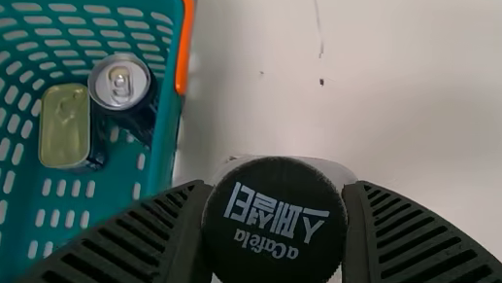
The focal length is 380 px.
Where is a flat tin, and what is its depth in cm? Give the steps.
Location: (65, 129)
Edge pixels: (40, 126), (91, 126)
Apparent span = 91 - 40 = 51 px
True span ≈ 5.8 cm
Depth = focal length · true span / apparent span = 380 · 5.8 / 51 = 43.2 cm
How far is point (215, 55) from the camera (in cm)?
36.7
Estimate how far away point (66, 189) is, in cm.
46.1
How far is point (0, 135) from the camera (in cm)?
41.5
